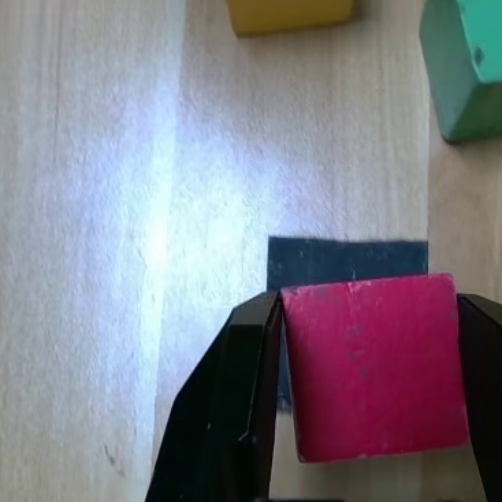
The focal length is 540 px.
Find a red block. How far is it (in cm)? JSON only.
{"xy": [372, 365], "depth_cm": 11.8}
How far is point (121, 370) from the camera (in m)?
0.16
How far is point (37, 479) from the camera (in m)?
0.16
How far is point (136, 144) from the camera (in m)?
0.17
